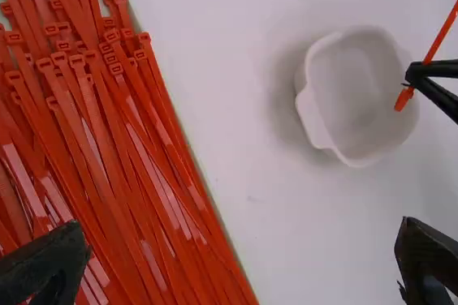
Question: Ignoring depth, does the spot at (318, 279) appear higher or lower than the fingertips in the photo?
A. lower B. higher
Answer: A

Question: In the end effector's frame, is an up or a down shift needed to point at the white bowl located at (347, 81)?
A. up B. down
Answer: B

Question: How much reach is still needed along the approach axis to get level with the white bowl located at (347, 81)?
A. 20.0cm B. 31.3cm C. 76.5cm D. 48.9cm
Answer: B

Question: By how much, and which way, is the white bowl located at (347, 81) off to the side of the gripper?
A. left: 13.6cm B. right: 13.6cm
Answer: B

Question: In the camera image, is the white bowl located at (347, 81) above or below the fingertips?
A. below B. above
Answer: B

